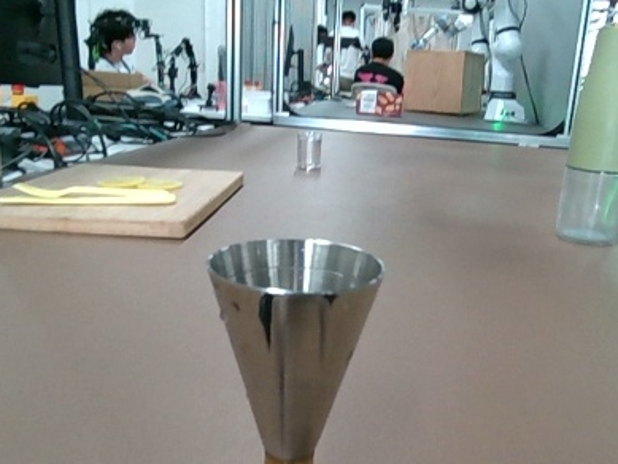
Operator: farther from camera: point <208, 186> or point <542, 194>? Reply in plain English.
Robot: Seen from the camera, of point <208, 186> and point <542, 194> the further one is point <542, 194>.
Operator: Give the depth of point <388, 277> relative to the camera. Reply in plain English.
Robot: As far as I can tell, point <388, 277> is 20.8in from the camera.
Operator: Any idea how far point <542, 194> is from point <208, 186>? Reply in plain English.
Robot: The vector from point <542, 194> to point <208, 186> has a length of 21.5in.
